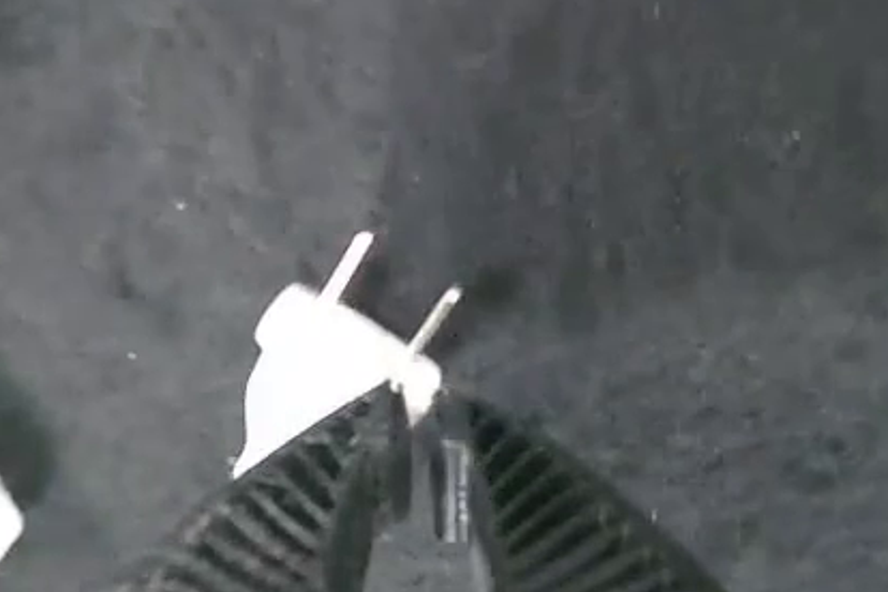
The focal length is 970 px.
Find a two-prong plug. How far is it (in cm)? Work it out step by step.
Location: (316, 350)
Opposite edges: (256, 344), (440, 385)
Size in pixels = √((440 − 256)² + (385 − 344)²) = 189 px
Real size ≈ 2.6 cm
Distance = focal length × real size / size in pixels = 970 × 2.6 / 189 = 13.3 cm
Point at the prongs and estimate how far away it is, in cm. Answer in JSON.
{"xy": [350, 264], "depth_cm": 12.7}
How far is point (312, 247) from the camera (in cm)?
12.7
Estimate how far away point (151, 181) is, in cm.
12.5
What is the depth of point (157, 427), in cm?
14.3
